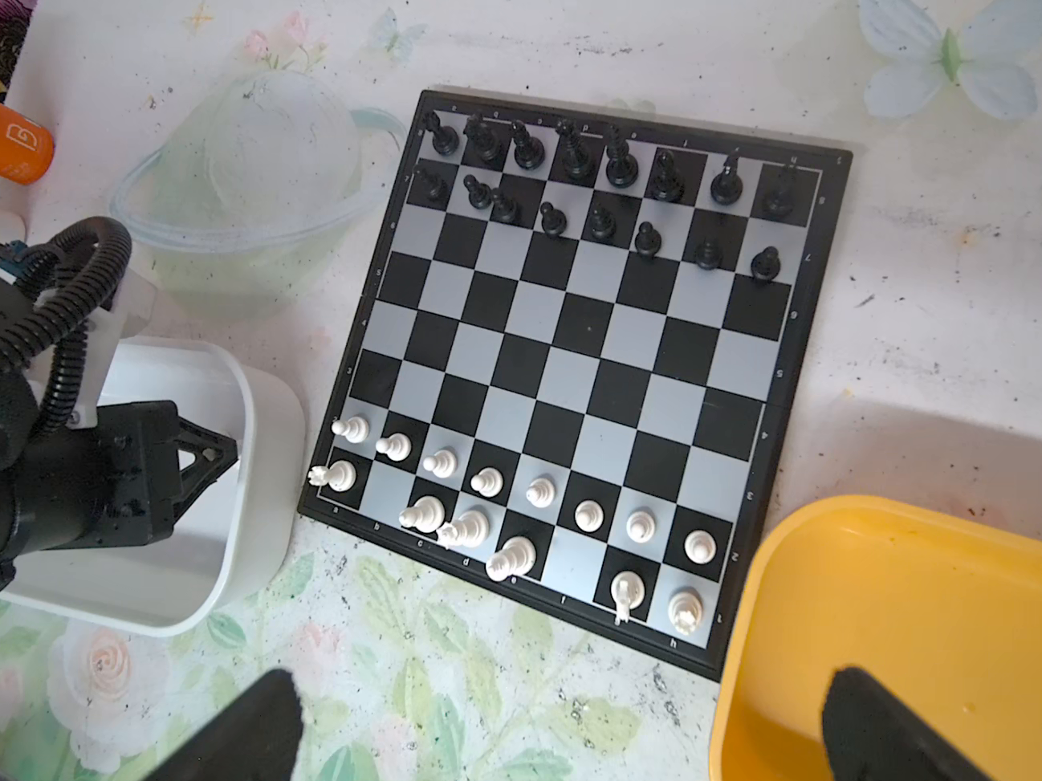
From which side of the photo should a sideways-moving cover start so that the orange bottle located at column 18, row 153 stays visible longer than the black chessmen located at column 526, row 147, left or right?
right

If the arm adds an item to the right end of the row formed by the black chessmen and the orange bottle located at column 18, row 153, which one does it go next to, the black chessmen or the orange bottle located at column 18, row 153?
the black chessmen

